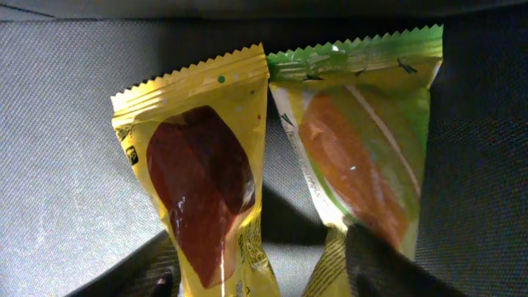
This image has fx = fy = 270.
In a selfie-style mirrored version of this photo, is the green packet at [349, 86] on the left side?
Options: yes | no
yes
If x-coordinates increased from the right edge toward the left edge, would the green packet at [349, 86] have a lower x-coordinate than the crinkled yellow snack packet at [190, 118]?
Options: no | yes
yes
